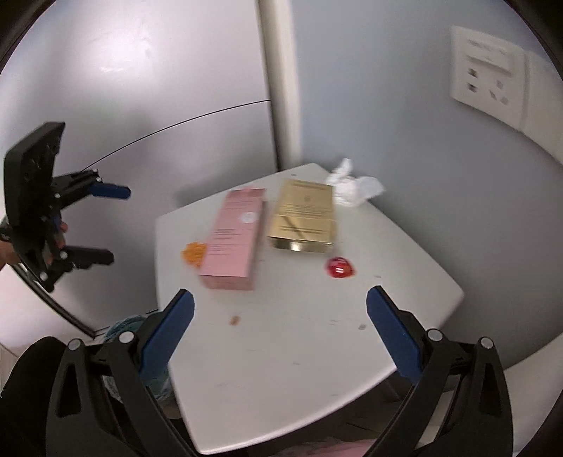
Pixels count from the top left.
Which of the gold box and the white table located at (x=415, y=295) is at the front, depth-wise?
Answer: The white table.
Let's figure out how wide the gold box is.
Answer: 7.7 cm.
